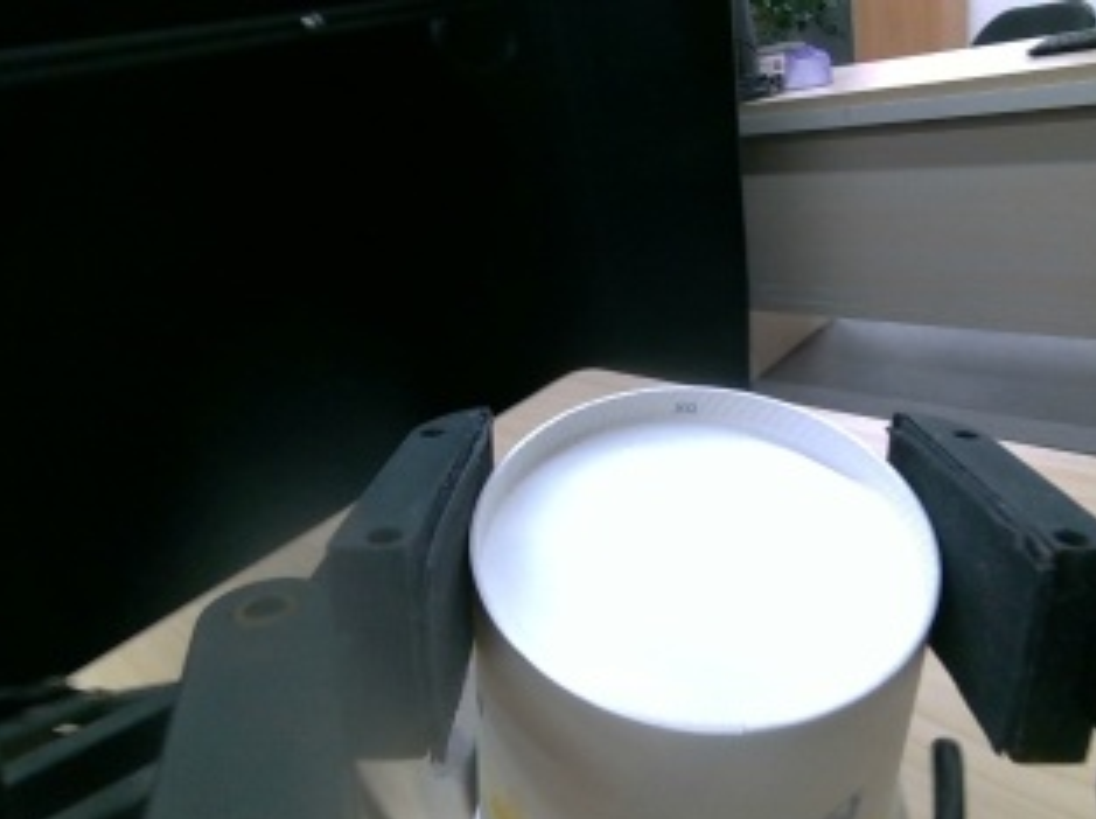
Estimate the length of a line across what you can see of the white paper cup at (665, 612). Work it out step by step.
Physical span ≈ 4.6 cm
Edges: (481, 612), (933, 612)
Span in pixels = 933 − 481 = 452 px
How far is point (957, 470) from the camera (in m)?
0.087
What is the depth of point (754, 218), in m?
1.743
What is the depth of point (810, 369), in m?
1.900
